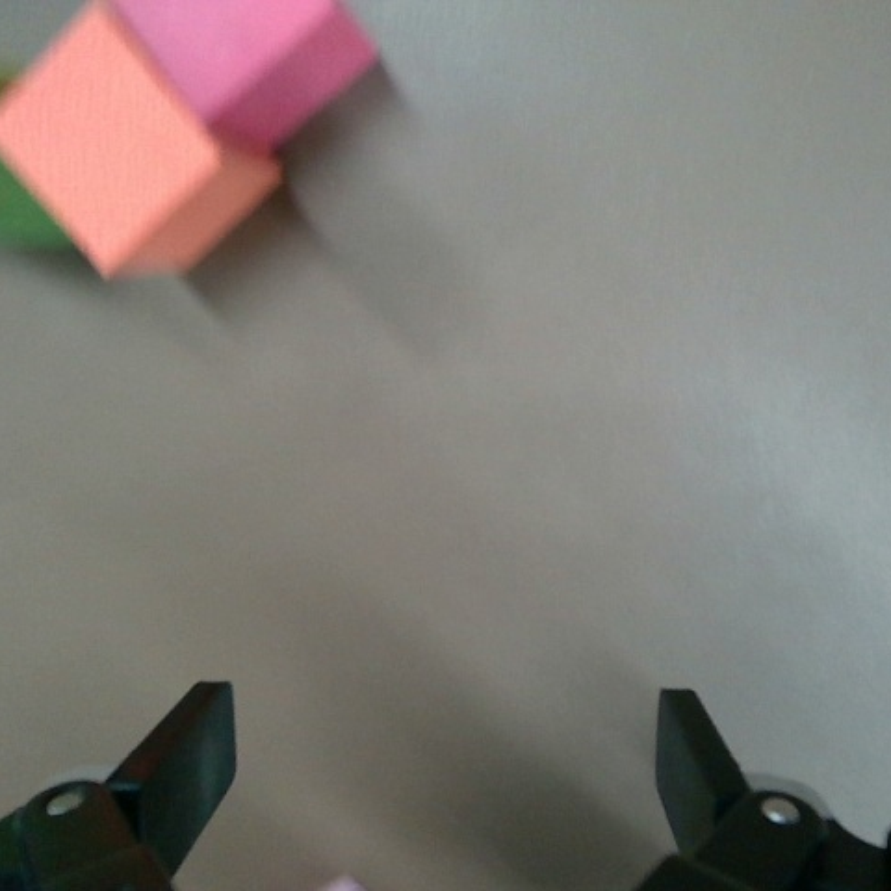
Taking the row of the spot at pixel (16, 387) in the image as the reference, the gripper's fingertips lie below it.
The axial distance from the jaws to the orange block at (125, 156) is 3.5 in.
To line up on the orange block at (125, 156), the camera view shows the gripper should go up.
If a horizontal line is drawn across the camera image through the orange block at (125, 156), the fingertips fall below it.
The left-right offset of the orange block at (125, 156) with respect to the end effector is 4.4 in to the left.
